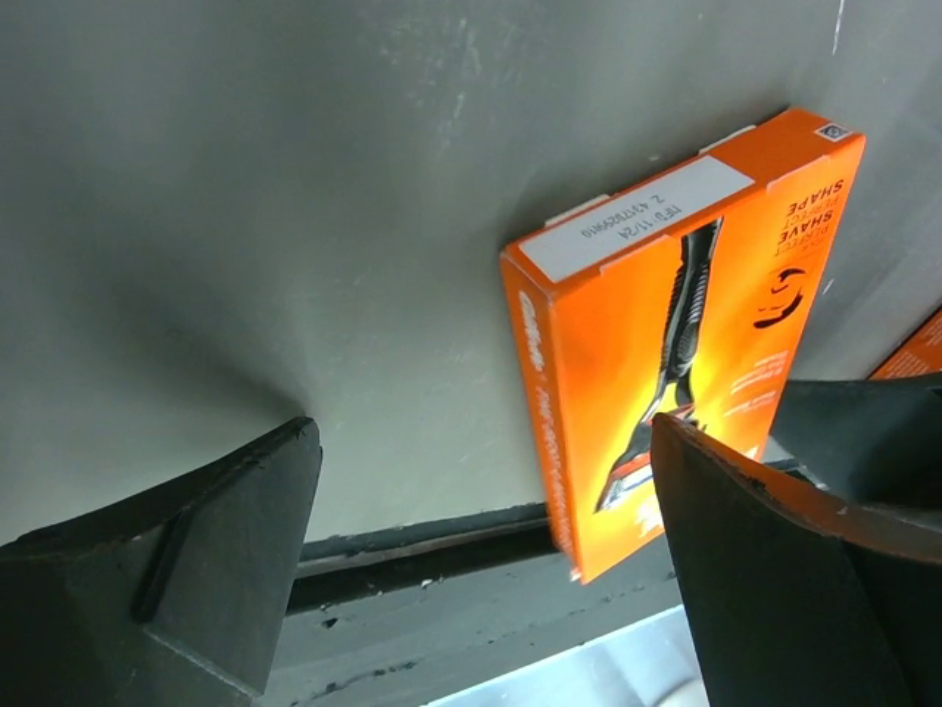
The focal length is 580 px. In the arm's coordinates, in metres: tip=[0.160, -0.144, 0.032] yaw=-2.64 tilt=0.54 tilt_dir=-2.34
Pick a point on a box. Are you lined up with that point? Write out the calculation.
Box: at (658, 298)
Spot straight below the gripper: (443, 375)
Error right in the picture ≈ 0.050 m
Error up in the picture ≈ 0.025 m
Picture right, in the arm's axes = (cos(yaw), sin(yaw)) = (cos(-2.64), sin(-2.64)) = (-0.877, -0.481)
Picture up, in the arm's axes = (-sin(yaw), cos(yaw)) = (0.481, -0.877)
Move = error right × picture right + error up × picture up = 0.050 × (-0.877, -0.481) + 0.025 × (0.481, -0.877) = (-0.032, -0.046) m
New position = tip + move = (0.160, -0.144) + (-0.032, -0.046) = (0.128, -0.190) m
Length of the move = √((-0.032)² + (-0.046)²) = 0.056 m
Lined up (within 0.02 m)? 0.056 ≥ 0.02, so no
